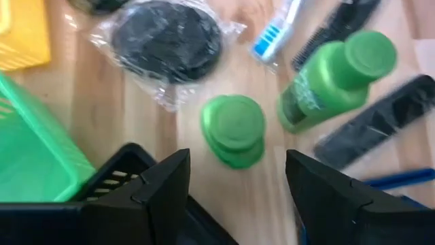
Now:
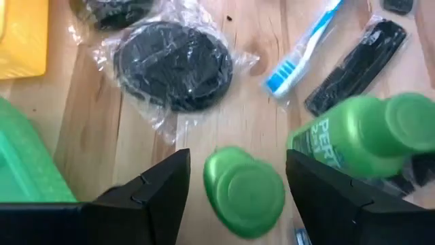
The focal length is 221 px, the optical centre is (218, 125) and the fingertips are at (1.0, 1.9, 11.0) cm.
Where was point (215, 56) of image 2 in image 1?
[205, 28]
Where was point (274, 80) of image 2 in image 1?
[261, 45]
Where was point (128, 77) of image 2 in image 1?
[126, 56]
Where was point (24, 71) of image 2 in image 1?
[33, 59]
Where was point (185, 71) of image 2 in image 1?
[178, 44]
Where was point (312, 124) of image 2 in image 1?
[296, 77]
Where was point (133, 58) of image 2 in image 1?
[129, 38]
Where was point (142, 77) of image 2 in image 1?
[139, 54]
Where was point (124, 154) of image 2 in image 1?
[130, 125]
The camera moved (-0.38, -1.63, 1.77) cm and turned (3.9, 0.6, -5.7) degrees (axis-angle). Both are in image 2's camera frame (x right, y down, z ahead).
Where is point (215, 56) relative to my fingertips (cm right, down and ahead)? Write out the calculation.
Match in image 1: (205, 28)
Lens distortion: small
Corrected for the turn = (205, 28) rotated by (-3.9, -0.6, 5.7) degrees = (212, 44)
Shift in y = 44 − 56 = -12 px
Pixels from centre = 44 − 125 = -81 px
Depth = (focal length × move down − pixels from centre × move ahead) / shift = (221 × (-1.63) − (-81) × 1.77) / (-12) = (-360.23 − (-143.37)) / (-12) = -216.86 / (-12) = 18.1 cm
Right of the camera = (x − centre x) × depth / focal length = (215 − 218) × 18.1 / 221 = -0.2 cm
Down from the camera = (y − centre y) × depth / focal length = (56 − 125) × 18.1 / 221 = -5.7 cm
From the fingertips = (right, down, depth) − fingertips = (-0.2, -5.7, 18.1) − (1.0, 1.9, 11.0) = (-1.2, -7.6, 7.1) cm
Between the fingers? no
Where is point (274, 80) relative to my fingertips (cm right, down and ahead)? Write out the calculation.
Match in image 1: (261, 45)
Lens distortion: small
Corrected for the turn = (261, 45) rotated by (-3.9, -0.6, 5.7) degrees = (265, 66)
Shift in y = 66 − 80 = -14 px
Pixels from centre = 66 − 125 = -59 px
Depth = (focal length × move down − pixels from centre × move ahead) / shift = (221 × (-1.63) − (-59) × 1.77) / (-14) = (-360.23 − (-104.43)) / (-14) = -255.8 / (-14) = 18.3 cm
Right of the camera = (x − centre x) × depth / focal length = (274 − 218) × 18.3 / 221 = 4.6 cm
Down from the camera = (y − centre y) × depth / focal length = (80 − 125) × 18.3 / 221 = -3.7 cm
From the fingertips = (right, down, depth) − fingertips = (4.6, -3.7, 18.3) − (1.0, 1.9, 11.0) = (3.6, -5.6, 7.3) cm
Between the fingers? no
